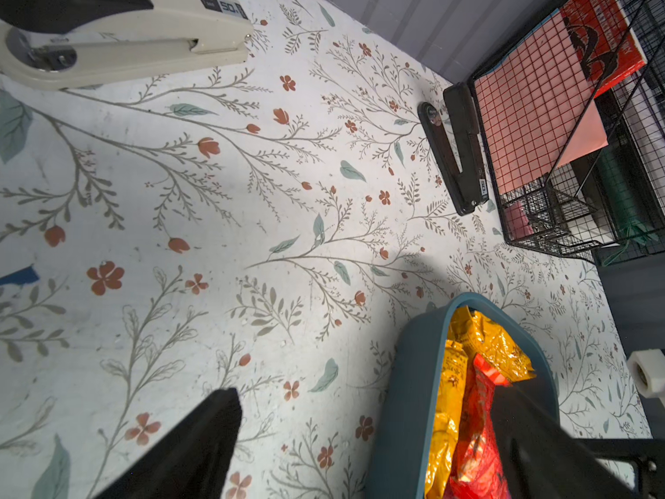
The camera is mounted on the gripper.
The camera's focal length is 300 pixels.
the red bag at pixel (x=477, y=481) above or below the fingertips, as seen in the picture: below
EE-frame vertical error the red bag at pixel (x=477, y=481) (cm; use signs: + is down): 13.7
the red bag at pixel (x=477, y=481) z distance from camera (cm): 19.6
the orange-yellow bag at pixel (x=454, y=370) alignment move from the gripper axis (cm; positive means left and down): [-6.8, 9.2]
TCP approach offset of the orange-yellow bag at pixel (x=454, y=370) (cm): 8.9
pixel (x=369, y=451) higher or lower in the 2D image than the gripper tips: lower
